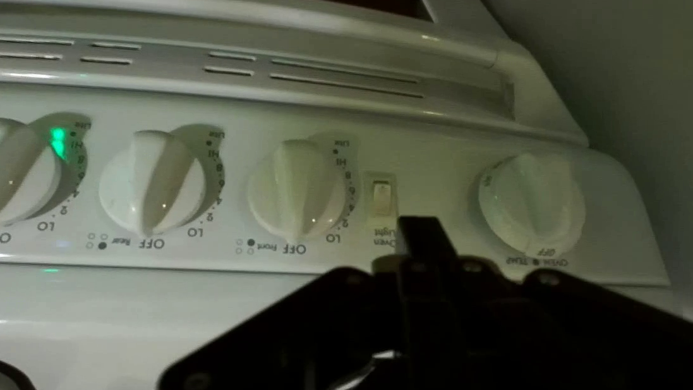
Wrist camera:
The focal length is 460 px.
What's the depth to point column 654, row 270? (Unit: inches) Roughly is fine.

11 in

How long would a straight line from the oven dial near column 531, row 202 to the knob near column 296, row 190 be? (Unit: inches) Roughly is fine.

5 in

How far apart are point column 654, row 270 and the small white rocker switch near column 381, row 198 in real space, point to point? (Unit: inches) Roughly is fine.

6 in

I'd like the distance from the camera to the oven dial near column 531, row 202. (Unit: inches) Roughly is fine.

10 in

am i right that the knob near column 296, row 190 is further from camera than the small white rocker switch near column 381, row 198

no

